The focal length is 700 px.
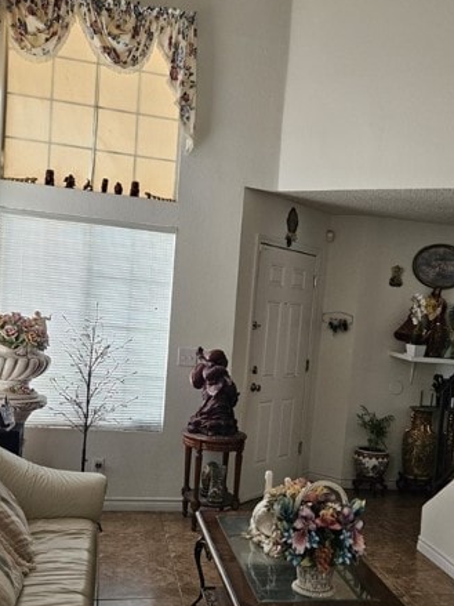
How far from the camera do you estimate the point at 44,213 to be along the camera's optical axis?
17.1 ft

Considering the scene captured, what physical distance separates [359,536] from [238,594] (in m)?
0.53

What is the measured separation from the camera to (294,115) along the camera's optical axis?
17.9 feet

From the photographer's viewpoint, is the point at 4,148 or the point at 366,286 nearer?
the point at 4,148

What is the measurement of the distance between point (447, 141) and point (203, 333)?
7.27 feet

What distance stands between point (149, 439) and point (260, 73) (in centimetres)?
289

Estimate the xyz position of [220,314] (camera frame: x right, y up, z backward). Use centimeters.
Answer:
(-5, -9, -544)

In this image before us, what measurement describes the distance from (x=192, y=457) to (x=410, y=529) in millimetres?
1814

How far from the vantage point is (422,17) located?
477cm

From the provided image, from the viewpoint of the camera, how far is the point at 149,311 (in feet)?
17.8

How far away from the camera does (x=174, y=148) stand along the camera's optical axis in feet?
18.1

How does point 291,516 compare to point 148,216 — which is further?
point 148,216

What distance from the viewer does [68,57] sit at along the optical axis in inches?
212

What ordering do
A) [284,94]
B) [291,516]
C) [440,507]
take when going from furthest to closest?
[284,94] → [440,507] → [291,516]

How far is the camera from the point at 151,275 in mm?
5424

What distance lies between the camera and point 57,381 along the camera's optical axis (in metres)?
5.27

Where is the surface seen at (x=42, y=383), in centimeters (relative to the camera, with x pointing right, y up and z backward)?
(-136, -60, -526)

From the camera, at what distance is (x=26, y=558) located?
9.76 feet

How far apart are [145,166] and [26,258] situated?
3.68 ft

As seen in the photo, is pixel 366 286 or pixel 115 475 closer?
pixel 115 475

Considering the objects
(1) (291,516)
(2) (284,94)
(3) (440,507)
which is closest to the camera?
(1) (291,516)

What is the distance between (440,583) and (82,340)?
3.05 meters

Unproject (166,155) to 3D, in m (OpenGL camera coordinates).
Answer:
(-0.45, 1.10, -5.53)
